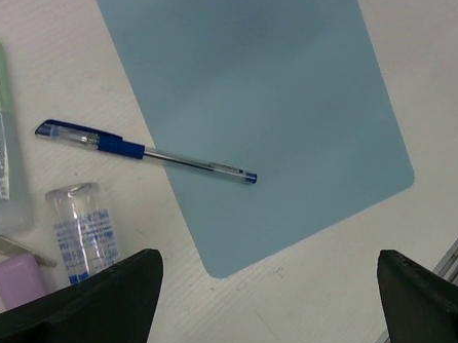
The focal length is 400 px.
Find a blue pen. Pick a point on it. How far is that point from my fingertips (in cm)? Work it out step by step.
Where the fingertips would meet: at (268, 257), depth ≈ 14.9 cm
Blue pen: at (53, 130), depth ≈ 25.2 cm
Forward = object depth − fingertip depth = 25.2 − 14.9 = 10.3 cm
Right of the fingertips ≈ -14.0 cm
Down from the fingertips ≈ -6.9 cm
Total distance = √(forward² + right² + down²) = √(10.3² + (-14.0)² + (-6.9)²) = 18.7 cm
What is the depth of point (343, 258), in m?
0.349
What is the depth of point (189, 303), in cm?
29.1
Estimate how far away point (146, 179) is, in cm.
28.0
